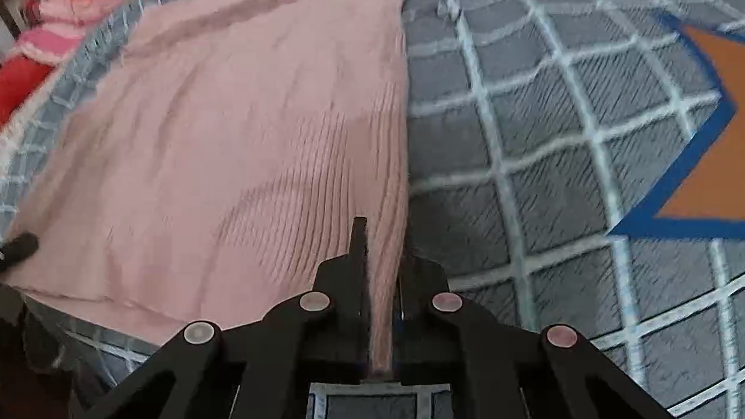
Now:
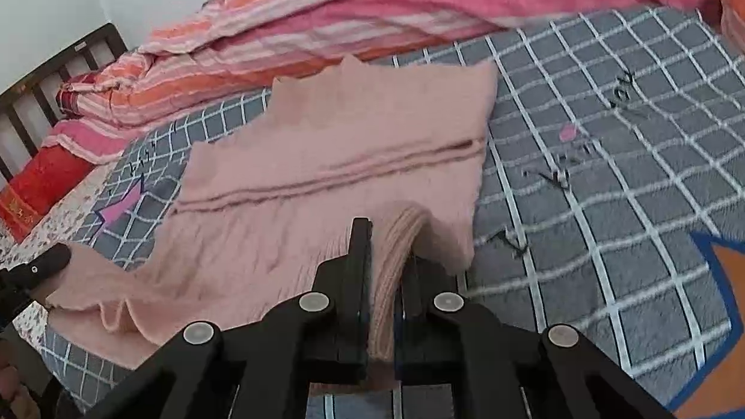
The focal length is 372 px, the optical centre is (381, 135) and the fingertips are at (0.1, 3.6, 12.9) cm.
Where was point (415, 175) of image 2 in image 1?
out of view
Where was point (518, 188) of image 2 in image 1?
out of view
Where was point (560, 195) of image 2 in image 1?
out of view
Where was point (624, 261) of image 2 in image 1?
[571, 22]
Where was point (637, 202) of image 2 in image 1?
out of view
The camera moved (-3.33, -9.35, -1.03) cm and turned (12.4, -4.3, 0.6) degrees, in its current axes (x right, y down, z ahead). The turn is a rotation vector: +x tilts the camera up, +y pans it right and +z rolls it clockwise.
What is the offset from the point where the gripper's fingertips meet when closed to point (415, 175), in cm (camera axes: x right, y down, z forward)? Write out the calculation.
Same point in image 1: out of view, so can't triangulate
Depth by eye ≈ 31.3 cm
Right of the camera = (x - centre x) * depth / focal length = (415 - 381) * 31.3 / 372 = 2.9 cm
Down from the camera = (y - centre y) * depth / focal length = (175 - 135) * 31.3 / 372 = 3.4 cm
Offset = (right, down, depth) - fingertips = (2.9, 3.4, 31.3) - (0.1, 3.6, 12.9) = (2.8, -0.2, 18.4) cm
If I closed now, would that point be between the fingertips? no
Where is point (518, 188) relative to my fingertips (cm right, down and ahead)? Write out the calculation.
Same point in image 1: out of view, so can't triangulate
Depth by eye ≈ 26.1 cm
Right of the camera ≈ 10.2 cm
Down from the camera ≈ 3.9 cm
Offset = (right, down, depth) - fingertips = (10.2, 3.9, 26.1) - (0.1, 3.6, 12.9) = (10.1, 0.3, 13.2) cm
If I closed now, would that point be between the fingertips? no
